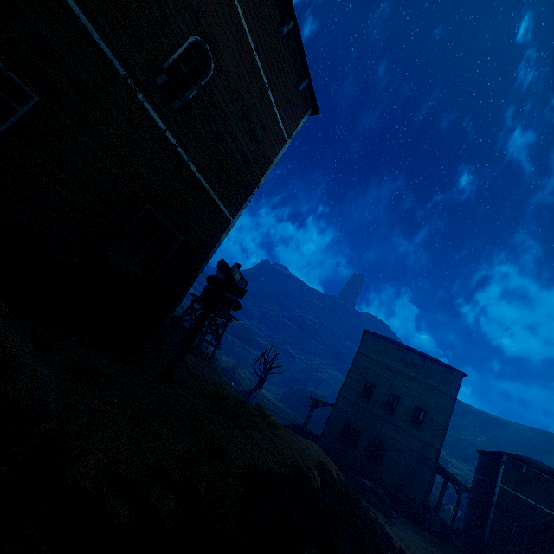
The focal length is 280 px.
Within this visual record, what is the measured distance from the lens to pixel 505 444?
2238 inches

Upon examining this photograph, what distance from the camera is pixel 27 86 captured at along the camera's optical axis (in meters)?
4.67

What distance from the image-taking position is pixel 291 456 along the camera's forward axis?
647 cm

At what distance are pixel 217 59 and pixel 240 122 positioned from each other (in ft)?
5.34

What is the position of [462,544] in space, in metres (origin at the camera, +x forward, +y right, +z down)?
(20.69, 13.87, 19.94)

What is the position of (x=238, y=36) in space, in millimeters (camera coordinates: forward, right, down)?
(7672, -1067, -6653)

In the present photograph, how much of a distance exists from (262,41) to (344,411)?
24.1 m

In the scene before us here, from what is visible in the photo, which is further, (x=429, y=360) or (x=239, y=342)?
(x=239, y=342)

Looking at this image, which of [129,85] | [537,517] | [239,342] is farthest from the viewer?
[239,342]

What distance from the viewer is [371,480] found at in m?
20.6

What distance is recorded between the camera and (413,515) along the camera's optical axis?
19.3 metres

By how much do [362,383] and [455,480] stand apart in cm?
855

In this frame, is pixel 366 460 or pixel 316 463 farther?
pixel 366 460

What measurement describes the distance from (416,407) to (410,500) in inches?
245

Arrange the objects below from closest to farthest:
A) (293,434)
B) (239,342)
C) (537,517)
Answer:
(293,434), (537,517), (239,342)

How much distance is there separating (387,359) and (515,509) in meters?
12.3

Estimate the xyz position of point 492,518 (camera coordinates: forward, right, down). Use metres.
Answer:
(19.34, 15.02, 16.90)

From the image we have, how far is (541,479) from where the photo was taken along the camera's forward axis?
19.5 m

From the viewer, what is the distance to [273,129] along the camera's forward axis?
32.3ft

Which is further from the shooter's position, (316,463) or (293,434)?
(293,434)

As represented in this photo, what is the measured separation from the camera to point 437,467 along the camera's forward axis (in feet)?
68.3

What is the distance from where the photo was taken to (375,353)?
24.3 m

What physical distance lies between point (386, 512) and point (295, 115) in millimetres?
22314
